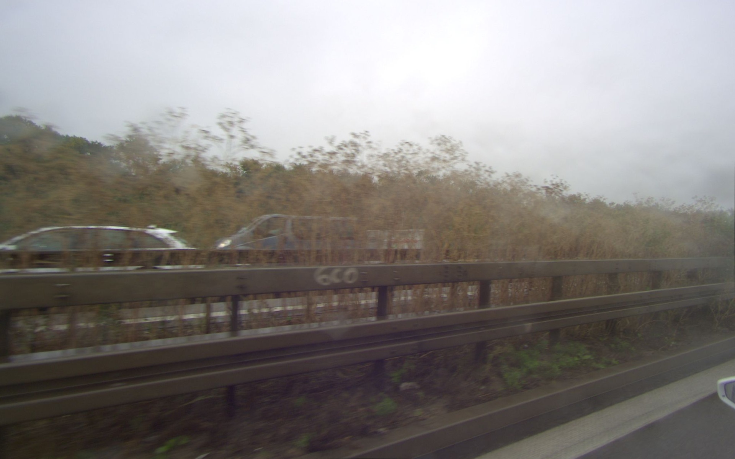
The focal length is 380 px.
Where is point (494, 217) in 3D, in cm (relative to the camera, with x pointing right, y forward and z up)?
(149, 454, 18)

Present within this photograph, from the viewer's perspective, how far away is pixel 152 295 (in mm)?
2402

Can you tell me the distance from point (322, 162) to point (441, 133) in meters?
1.58

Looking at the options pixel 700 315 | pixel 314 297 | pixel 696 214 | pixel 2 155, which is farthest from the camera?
pixel 2 155

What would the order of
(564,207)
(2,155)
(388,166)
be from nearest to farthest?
(388,166) < (564,207) < (2,155)

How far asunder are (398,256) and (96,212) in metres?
2.79

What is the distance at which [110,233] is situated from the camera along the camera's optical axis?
2.90 meters

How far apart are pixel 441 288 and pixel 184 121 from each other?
3.39m

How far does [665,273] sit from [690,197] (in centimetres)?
340

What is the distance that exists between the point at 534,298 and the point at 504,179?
1805 mm

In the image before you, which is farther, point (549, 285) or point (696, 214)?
point (696, 214)

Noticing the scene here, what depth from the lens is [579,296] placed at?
5208 millimetres

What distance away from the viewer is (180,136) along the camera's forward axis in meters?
3.24

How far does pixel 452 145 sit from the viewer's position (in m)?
4.02

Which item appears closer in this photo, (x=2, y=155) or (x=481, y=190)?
(x=481, y=190)

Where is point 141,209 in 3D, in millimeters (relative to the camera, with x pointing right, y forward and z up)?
(-1944, 3205, 187)

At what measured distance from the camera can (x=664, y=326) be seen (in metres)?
5.70

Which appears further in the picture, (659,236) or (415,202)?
(659,236)

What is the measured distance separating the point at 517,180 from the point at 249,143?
3291 mm

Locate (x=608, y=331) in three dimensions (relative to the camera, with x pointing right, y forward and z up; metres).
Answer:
(3.35, 5.31, -1.34)

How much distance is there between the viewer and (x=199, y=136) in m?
3.28

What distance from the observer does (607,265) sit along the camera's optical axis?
513cm

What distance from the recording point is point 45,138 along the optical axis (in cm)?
2212
